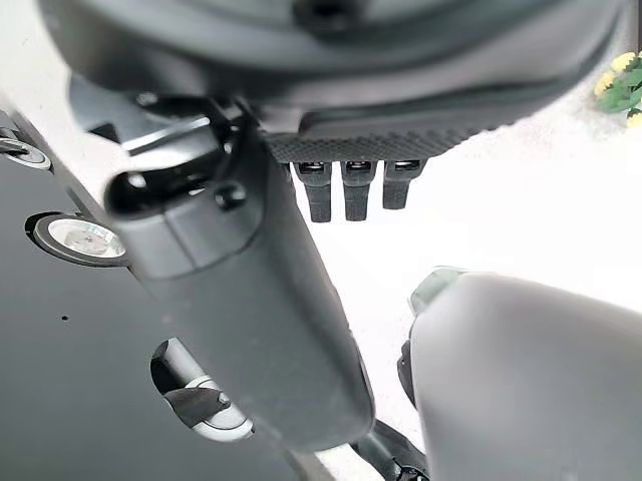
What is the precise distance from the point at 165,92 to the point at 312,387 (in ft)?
0.207

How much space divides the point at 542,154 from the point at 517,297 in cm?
40.3

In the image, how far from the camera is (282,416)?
6.8 centimetres

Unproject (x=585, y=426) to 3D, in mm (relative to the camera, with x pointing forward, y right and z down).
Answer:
(75, 67, 45)

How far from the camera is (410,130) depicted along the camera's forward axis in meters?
0.064

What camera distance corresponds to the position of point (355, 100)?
5.2 centimetres

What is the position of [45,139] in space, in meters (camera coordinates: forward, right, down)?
(0.837, -0.763, -0.305)

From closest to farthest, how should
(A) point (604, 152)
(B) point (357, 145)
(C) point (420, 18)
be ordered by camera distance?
(C) point (420, 18) → (B) point (357, 145) → (A) point (604, 152)

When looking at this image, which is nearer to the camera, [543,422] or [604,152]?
[543,422]

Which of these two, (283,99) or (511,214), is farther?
(511,214)

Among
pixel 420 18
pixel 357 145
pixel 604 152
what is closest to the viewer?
pixel 420 18

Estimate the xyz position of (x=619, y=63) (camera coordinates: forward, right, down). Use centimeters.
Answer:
(36.7, 37.4, -23.2)

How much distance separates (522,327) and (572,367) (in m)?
0.016

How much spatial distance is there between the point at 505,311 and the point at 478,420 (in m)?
0.037

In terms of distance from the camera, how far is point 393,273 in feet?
1.543

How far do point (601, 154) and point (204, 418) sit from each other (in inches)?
26.44

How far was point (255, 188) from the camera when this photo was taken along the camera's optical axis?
5.2 centimetres

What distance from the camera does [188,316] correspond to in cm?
5.3

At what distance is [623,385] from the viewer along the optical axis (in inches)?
2.99

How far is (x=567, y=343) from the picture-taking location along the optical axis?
0.291ft

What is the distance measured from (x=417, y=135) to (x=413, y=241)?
0.412 meters

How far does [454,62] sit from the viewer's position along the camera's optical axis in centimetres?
4.7

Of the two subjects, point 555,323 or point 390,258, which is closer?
point 555,323
